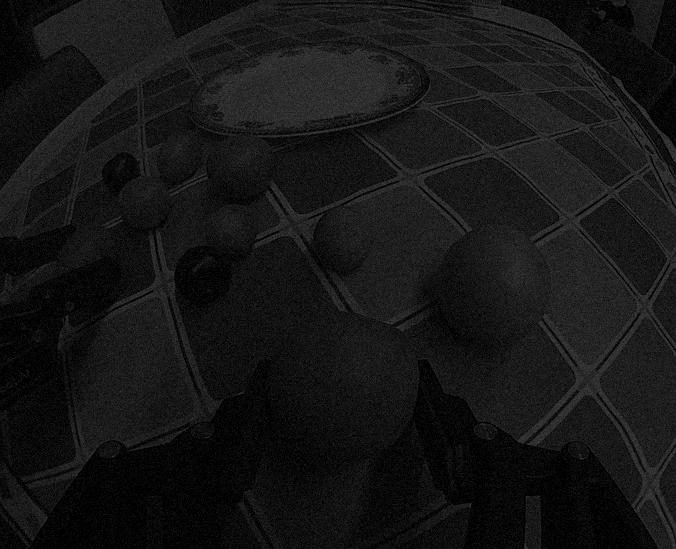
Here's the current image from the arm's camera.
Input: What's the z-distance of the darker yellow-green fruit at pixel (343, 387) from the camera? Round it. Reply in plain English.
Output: 3 inches.
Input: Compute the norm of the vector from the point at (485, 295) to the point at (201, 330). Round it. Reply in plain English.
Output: 5 inches or so.
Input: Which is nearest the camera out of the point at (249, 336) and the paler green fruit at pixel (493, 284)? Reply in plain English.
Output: The nearer one is the paler green fruit at pixel (493, 284).
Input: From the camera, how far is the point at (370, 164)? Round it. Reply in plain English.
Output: It's roughly 8 inches from the lens.
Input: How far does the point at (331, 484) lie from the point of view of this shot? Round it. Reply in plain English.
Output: Its depth is about 4 inches.
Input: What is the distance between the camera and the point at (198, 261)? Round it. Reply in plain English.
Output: The point at (198, 261) sits about 5 inches away.
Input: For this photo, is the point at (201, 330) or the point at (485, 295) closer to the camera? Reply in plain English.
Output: It's the point at (485, 295).
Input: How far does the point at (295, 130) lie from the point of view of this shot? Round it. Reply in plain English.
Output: 8 inches from the camera.
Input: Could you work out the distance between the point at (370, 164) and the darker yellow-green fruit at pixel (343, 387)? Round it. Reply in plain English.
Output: roughly 6 inches
